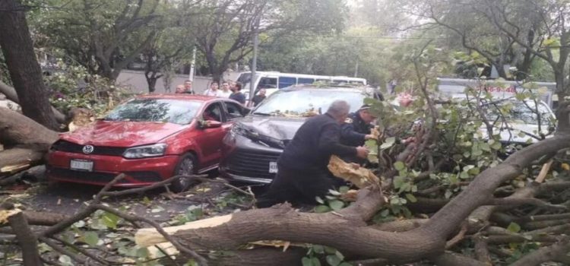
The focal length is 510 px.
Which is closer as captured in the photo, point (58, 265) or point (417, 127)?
point (58, 265)

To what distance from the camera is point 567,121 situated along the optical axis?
4691 mm

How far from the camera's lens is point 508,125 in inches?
216

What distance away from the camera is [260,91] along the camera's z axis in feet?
46.4

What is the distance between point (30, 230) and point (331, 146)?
2.79m

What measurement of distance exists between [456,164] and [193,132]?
373cm

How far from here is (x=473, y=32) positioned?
14.5 m

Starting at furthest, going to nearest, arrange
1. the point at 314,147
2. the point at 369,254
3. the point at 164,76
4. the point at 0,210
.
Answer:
the point at 164,76
the point at 314,147
the point at 369,254
the point at 0,210

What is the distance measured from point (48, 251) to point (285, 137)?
3.53 meters

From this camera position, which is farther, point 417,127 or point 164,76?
point 164,76

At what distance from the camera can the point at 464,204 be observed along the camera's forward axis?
369 centimetres

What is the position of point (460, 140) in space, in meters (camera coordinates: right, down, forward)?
(1.78, 0.08, 5.17)

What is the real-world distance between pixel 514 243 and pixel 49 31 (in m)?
17.9

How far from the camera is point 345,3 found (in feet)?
74.1

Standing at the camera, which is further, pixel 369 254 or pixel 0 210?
pixel 369 254

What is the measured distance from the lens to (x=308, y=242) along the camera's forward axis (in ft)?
10.5

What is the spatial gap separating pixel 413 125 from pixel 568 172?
1538 mm

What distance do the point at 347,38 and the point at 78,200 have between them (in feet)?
132

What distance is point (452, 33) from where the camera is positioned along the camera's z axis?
16.7m

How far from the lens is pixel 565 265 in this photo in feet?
12.5

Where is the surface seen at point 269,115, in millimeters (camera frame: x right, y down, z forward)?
(-230, -263, 7500)

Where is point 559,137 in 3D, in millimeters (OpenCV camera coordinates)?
(2417, 43, 4477)

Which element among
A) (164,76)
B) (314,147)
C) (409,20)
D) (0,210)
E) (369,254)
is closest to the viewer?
(0,210)
